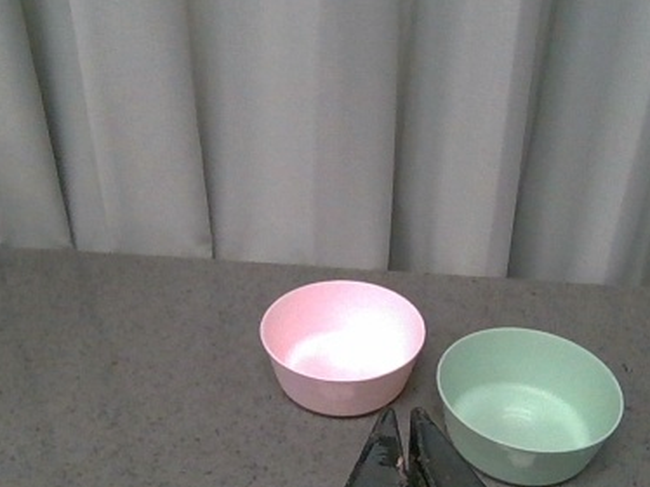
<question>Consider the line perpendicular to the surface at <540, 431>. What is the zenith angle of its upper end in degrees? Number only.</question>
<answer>6</answer>
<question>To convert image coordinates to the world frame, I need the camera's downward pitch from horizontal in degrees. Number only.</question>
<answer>29</answer>
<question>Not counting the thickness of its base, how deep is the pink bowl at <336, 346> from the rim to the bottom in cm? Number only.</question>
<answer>5</answer>
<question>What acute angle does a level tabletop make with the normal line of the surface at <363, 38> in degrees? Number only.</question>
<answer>3</answer>
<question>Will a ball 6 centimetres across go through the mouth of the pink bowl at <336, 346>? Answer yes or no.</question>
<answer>Yes</answer>
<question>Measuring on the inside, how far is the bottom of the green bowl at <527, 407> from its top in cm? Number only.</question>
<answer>4</answer>
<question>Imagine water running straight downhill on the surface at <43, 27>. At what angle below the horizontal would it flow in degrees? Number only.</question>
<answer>89</answer>
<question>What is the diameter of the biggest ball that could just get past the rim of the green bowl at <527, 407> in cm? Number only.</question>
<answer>11</answer>
